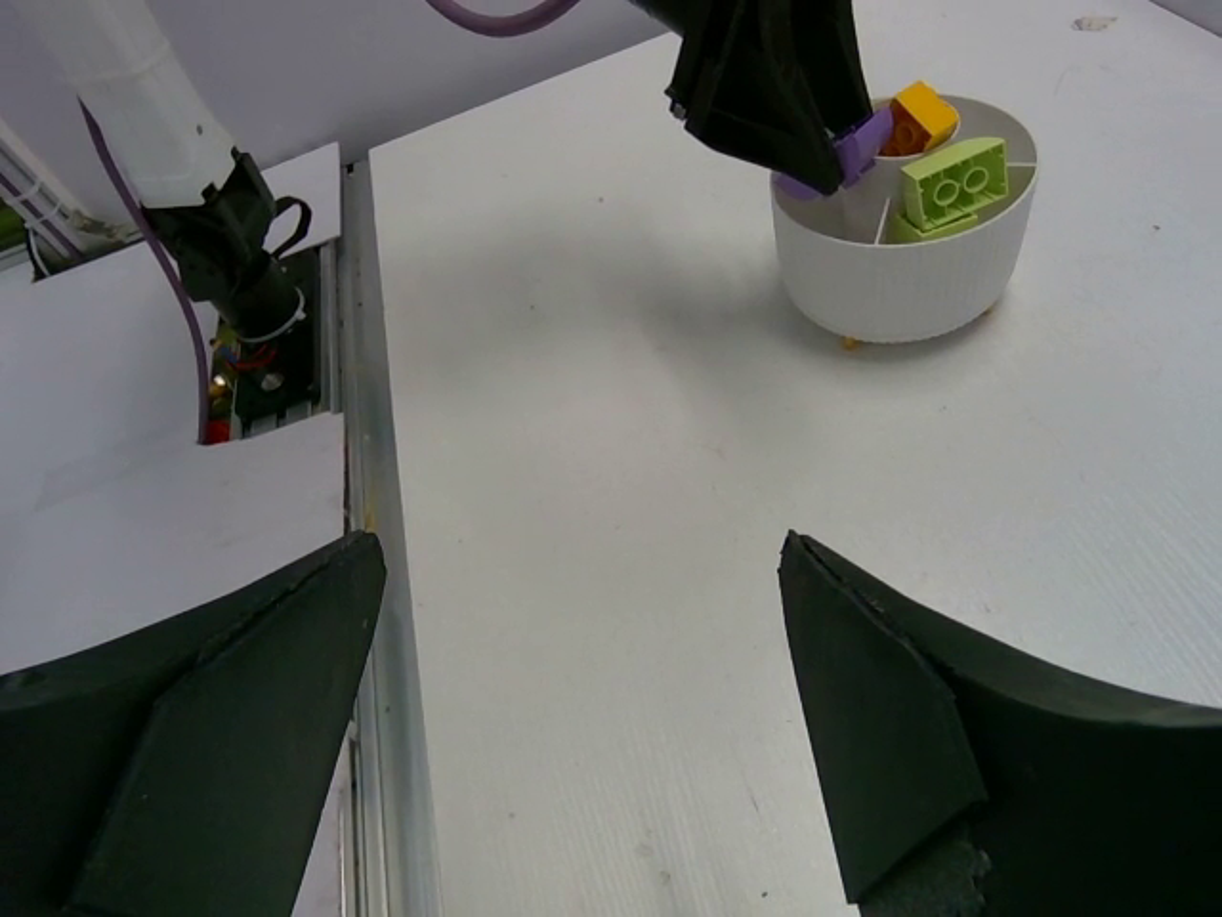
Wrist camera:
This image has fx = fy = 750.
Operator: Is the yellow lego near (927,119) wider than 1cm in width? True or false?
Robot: true
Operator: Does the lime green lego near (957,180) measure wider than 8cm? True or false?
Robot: false
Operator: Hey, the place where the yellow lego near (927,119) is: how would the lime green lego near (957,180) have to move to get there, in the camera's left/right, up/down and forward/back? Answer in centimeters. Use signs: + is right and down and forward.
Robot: -1.5, -3.3, 0.3
